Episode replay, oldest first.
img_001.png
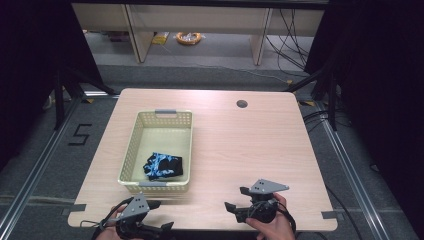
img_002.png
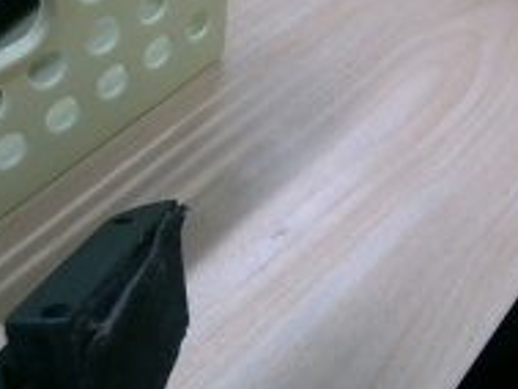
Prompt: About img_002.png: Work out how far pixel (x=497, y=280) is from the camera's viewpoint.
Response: Approx. 153 mm

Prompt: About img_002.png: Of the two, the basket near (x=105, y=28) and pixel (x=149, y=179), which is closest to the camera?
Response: The basket near (x=105, y=28)

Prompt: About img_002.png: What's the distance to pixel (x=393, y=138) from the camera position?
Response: Approx. 178 mm

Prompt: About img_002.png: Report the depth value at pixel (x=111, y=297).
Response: Approx. 74 mm

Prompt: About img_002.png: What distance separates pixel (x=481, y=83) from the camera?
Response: Approx. 193 mm

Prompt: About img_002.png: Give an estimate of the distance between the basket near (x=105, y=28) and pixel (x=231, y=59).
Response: Approx. 59 mm

